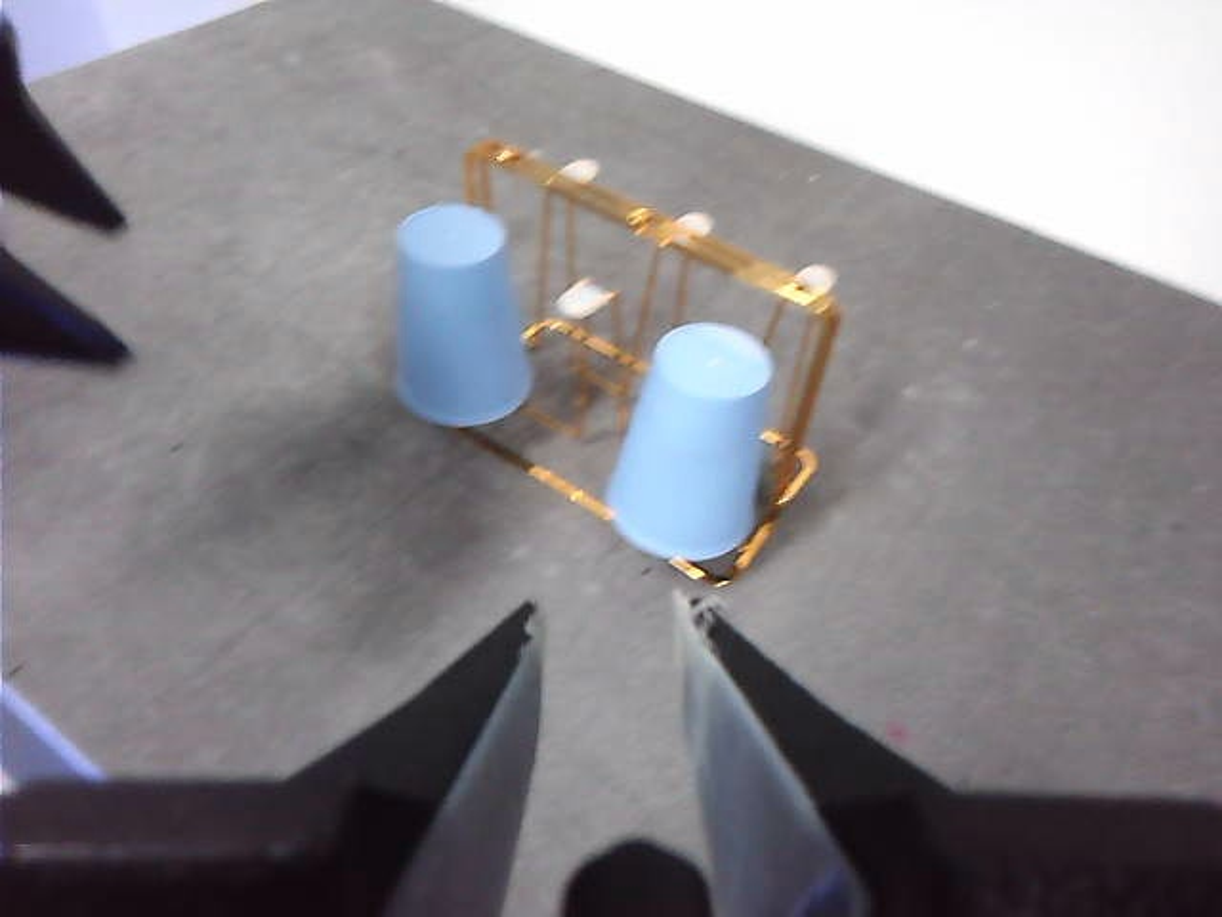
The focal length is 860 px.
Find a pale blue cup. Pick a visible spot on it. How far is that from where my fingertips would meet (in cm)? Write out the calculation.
Where the fingertips would meet: pixel (625, 621), depth: about 13.4 cm
Pale blue cup: pixel (464, 367), depth: about 47.4 cm
Ahead = object depth - fingertip depth = 47.4 - 13.4 = 34.0 cm
Right of the fingertips: about -8.9 cm
Down from the fingertips: about -7.4 cm
Straight-line distance = sqrt(ahead^2 + right^2 + down^2) = sqrt(34.0^2 + (-8.9)^2 + (-7.4)^2) = 35.9 cm
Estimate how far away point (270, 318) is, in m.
0.614
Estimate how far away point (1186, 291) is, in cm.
72.0
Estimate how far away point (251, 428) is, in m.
0.544
